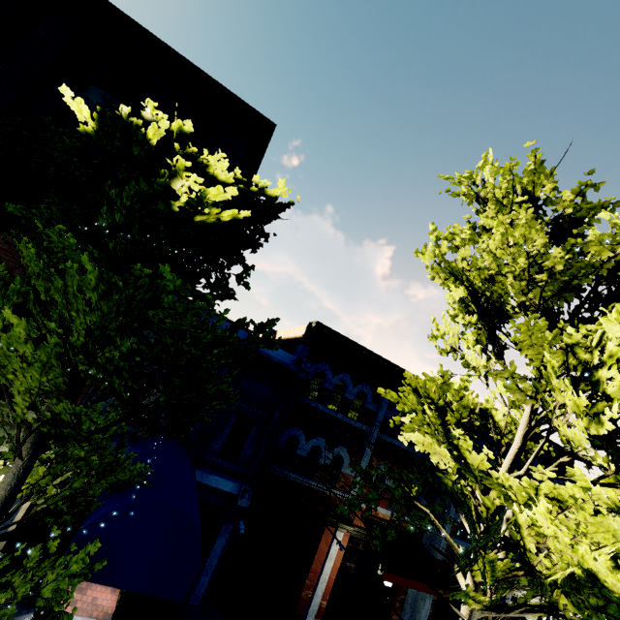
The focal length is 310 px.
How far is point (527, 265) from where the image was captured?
330 inches

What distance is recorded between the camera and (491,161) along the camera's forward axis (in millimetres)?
10055

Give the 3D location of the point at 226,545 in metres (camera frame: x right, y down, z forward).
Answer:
(-2.36, 6.65, 8.73)

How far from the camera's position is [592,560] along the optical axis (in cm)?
475

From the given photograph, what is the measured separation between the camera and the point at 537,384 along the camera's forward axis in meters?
6.48

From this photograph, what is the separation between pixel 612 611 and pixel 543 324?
16.7ft

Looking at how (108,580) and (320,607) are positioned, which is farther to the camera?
(320,607)

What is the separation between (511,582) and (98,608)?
32.4 ft

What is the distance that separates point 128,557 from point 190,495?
1.31 meters

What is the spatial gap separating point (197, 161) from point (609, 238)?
10636 mm

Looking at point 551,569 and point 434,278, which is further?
point 434,278

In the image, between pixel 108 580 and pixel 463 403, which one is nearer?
pixel 108 580

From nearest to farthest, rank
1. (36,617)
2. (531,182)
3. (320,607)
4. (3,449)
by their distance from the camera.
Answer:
(36,617)
(3,449)
(531,182)
(320,607)

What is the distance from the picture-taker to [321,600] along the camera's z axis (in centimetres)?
1066

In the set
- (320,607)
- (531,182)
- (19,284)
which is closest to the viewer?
(19,284)

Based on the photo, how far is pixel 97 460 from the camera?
18.2ft

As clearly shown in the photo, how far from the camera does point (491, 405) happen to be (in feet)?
29.1

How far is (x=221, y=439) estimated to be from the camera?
9172 mm

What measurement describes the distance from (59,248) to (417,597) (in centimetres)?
1589

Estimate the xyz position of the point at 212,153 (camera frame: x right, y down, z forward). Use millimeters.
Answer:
(-2976, -4783, 9477)

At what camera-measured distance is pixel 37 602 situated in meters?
3.72

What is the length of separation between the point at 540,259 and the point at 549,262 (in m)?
0.23

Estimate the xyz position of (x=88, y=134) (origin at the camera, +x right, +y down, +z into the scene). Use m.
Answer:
(-3.14, -2.50, 4.40)
